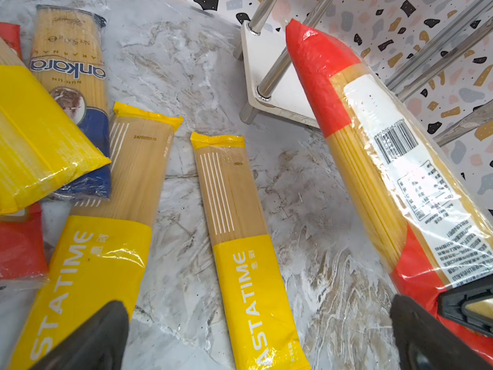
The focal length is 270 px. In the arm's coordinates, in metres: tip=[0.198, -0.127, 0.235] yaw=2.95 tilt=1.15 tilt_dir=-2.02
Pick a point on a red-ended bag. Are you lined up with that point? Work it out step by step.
Red-ended bag: pixel (378, 143)
Spot straight below the gripper: (139, 348)
Error right in the image: about 0.094 m
Error up in the image: about 0.105 m
Image right, in the arm's axes = (cos(yaw), sin(yaw)) = (cos(2.95), sin(2.95)) = (-0.982, 0.190)
Image up, in the arm's axes = (-sin(yaw), cos(yaw)) = (-0.190, -0.982)
Move = error right * image right + error up * image up = 0.094 * (-0.982, 0.190) + 0.105 * (-0.190, -0.982) = (-0.112, -0.085) m
Goal = tip + move = (0.198, -0.127) + (-0.112, -0.085) = (0.086, -0.212) m
Length of the move = sqrt((-0.112)^2 + (-0.085)^2) = 0.141 m
Lined up (within 0.02 m)? 0.141 >= 0.02, so no
